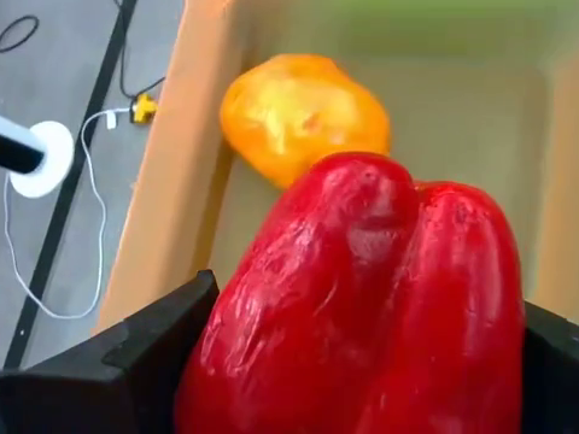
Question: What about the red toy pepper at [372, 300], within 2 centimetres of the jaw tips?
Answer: No.

